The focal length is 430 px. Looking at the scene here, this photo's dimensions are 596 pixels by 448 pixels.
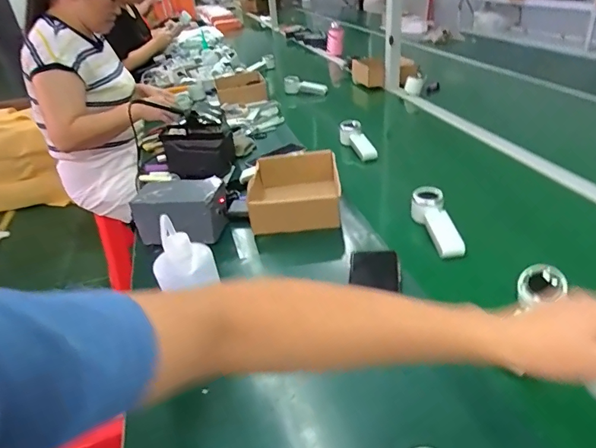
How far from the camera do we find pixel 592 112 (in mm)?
2129

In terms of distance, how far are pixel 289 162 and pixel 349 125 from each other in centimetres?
24.5

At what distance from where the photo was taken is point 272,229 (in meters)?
0.834

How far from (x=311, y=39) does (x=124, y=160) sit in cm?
145.2

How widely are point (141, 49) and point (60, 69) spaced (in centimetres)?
117.2

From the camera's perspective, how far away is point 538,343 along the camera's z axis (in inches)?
12.97

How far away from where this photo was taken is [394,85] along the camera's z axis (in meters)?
1.499

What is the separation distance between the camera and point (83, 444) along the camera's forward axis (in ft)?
2.550

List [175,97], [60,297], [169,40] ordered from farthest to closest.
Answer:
1. [169,40]
2. [175,97]
3. [60,297]

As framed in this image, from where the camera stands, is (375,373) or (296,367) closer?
(296,367)

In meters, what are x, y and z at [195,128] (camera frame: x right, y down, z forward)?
(-0.268, -0.250, 1.151)

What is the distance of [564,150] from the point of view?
90.07 inches

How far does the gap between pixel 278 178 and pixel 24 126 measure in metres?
2.175

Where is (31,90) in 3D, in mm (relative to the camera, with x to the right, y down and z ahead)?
(-828, -414, 1398)

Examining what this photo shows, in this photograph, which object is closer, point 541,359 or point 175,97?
point 541,359

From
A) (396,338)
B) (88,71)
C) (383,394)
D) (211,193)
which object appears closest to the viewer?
(396,338)

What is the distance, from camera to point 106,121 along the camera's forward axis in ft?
4.153

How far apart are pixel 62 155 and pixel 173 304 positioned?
4.461 feet

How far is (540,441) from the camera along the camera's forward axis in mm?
445

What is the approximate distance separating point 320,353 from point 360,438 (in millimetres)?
184

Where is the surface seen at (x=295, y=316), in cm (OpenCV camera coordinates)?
(-0.2, 7.3, 33.6)

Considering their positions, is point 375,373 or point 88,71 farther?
point 88,71

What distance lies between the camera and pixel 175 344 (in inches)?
12.23
